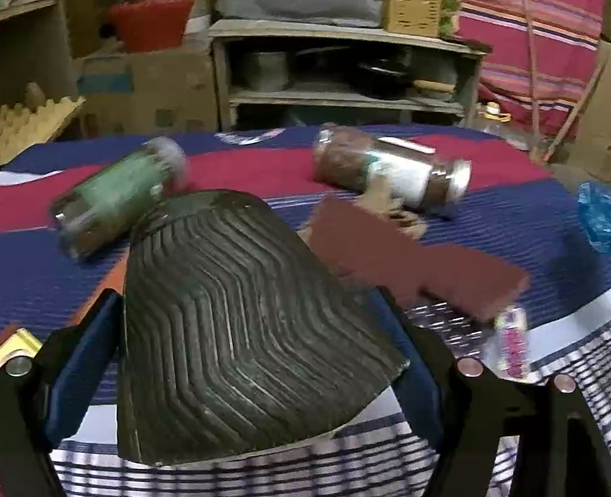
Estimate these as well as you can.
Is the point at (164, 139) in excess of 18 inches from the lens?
No.

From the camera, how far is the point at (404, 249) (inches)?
Roughly 9.7 inches.

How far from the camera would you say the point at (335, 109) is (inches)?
Roughly 41.9 inches.

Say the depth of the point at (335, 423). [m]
Roughly 0.072 metres.

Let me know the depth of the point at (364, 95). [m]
Roughly 0.983 metres.

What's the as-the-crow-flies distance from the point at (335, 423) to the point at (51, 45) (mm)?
Roughly 921 millimetres.

